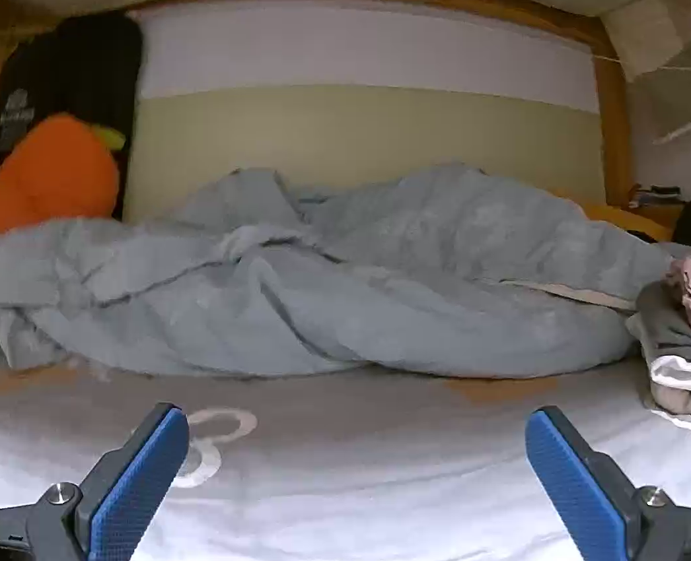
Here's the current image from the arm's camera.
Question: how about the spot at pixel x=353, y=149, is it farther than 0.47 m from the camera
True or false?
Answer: True.

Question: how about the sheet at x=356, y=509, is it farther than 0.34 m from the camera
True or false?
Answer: False.

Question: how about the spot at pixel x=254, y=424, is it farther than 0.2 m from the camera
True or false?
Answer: True.

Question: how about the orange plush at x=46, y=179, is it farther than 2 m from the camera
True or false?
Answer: False.

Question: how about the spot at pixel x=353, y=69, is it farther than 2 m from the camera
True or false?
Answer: False.

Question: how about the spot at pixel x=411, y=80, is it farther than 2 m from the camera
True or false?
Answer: False.

